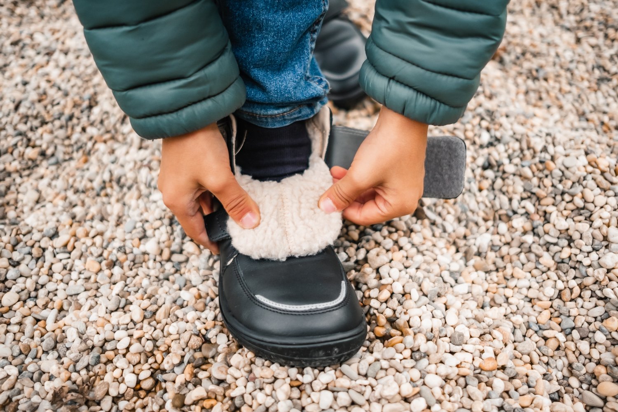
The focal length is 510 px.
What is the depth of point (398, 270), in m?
0.351
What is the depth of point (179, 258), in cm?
37.3
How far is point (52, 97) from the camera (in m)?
0.464
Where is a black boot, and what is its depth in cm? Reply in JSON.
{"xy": [288, 268], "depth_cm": 31.5}
